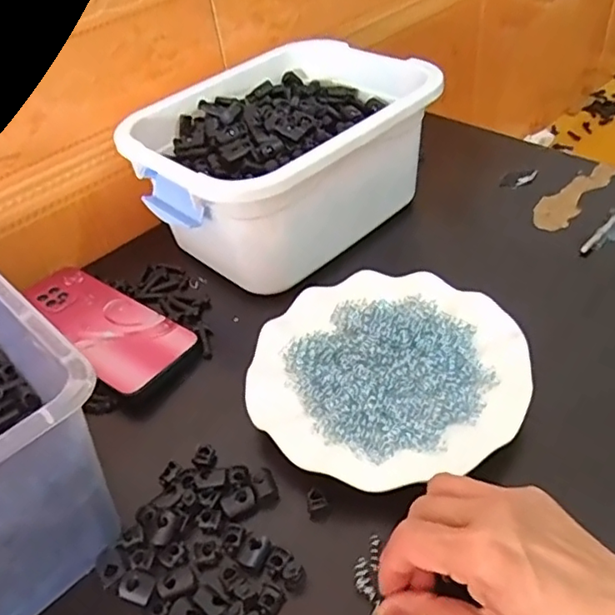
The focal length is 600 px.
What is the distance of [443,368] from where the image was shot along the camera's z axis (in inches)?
15.92

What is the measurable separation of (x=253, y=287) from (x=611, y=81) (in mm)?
1011

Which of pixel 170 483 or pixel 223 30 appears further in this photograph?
pixel 223 30

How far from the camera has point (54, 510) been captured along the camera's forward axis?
293 mm

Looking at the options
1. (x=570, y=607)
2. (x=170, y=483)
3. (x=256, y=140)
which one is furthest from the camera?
(x=256, y=140)

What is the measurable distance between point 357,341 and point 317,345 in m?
0.029

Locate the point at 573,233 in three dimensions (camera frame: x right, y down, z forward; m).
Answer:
(0.232, -0.064, 0.520)

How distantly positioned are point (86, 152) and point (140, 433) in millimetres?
250

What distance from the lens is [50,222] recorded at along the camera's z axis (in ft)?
1.714

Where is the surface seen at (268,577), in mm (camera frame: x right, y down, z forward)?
(-21, 149, 330)

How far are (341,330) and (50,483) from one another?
8.92 inches

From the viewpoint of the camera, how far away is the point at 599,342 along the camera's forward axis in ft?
1.688

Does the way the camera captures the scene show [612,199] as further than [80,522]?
Yes

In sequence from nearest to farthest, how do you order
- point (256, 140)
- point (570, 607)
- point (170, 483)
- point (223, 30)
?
point (570, 607) < point (170, 483) < point (256, 140) < point (223, 30)

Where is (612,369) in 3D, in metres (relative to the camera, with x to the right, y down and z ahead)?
(0.260, 0.053, 0.508)

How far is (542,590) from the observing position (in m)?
0.255

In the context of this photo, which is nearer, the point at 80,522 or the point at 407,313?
the point at 80,522

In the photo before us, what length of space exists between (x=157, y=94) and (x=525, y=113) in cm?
80.6

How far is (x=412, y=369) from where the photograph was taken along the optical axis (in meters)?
0.407

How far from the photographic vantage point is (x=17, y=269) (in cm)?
51.5

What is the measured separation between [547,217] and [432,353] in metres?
0.215

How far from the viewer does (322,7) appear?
636 mm

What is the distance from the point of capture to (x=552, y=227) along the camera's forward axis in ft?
1.737
